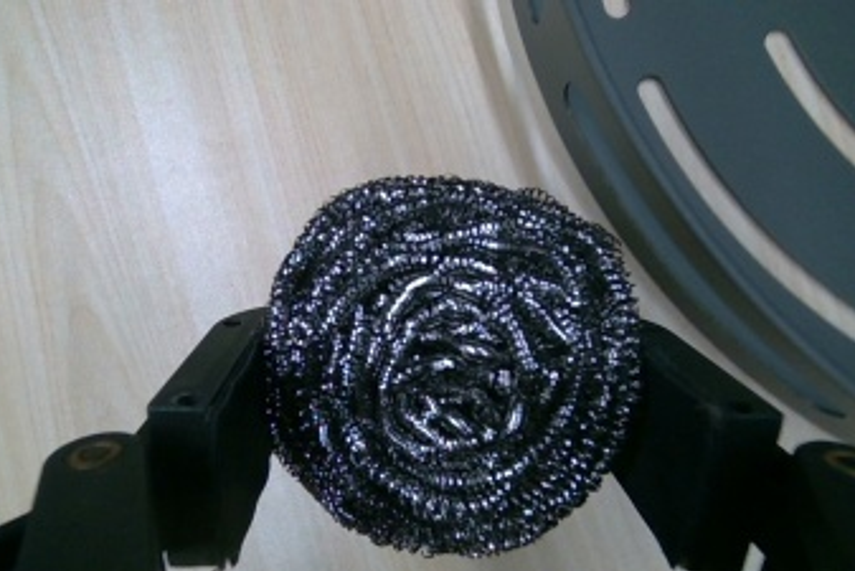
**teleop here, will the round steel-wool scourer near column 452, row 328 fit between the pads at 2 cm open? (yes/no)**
No.

